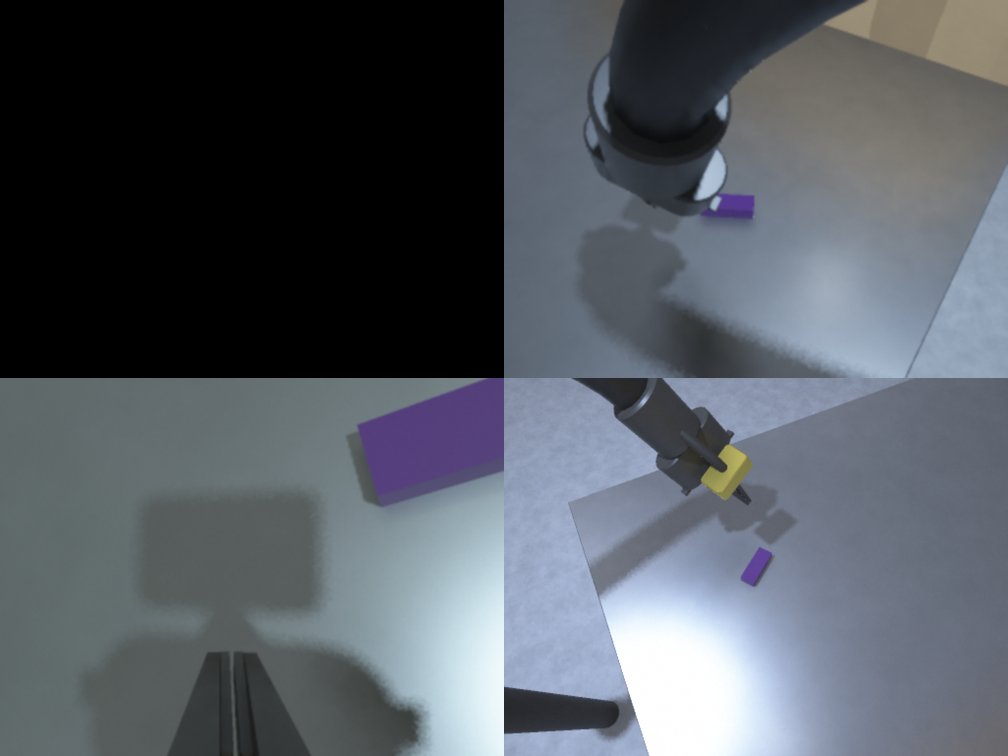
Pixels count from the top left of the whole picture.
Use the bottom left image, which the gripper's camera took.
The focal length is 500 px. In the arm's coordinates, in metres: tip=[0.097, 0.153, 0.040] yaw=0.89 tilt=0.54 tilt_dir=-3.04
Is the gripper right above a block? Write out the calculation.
Block: pixel (485, 426)
Going straight down, the gripper lands at: (305, 653)
Gap right in the picture ~ 0.062 m
Gap up in the picture ~ 0.072 m
Picture right, in the arm's axes = (cos(yaw), sin(yaw)) = (cos(0.89), sin(0.89)) = (0.629, 0.777)
Picture up, in the arm's axes = (-sin(yaw), cos(yaw)) = (-0.777, 0.629)
Move = gap right * picture right + gap up * picture up = 0.062 * (0.629, 0.777) + 0.072 * (-0.777, 0.629) = (-0.017, 0.093) m
New position = tip + move = (0.097, 0.153) + (-0.017, 0.093) = (0.080, 0.246) m
Distance to move = sqrt((-0.017)**2 + 0.093**2) = 0.095 m
Lined up (within 0.02 m)? 0.095 >= 0.02, so no
